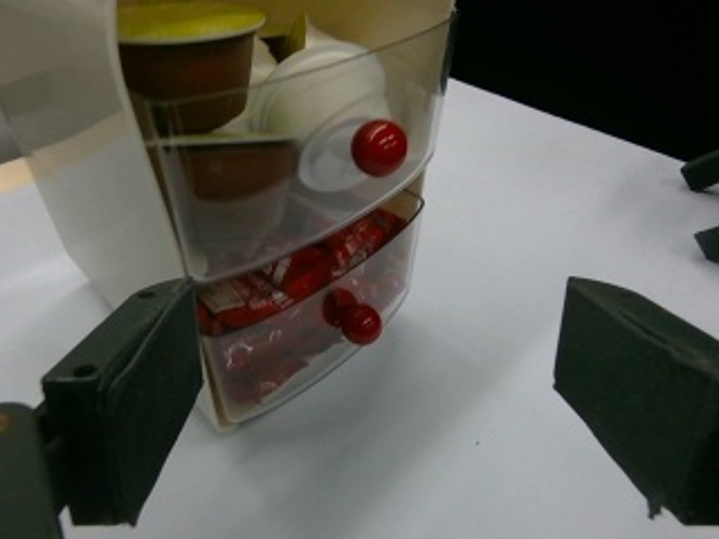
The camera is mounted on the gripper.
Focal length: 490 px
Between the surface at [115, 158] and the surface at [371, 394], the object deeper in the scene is the surface at [371, 394].
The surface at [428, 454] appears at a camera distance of 8.8 in.
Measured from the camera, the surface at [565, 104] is 27.5 in away.
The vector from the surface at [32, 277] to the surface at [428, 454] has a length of 10.1 in.
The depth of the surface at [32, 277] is 11.5 in.
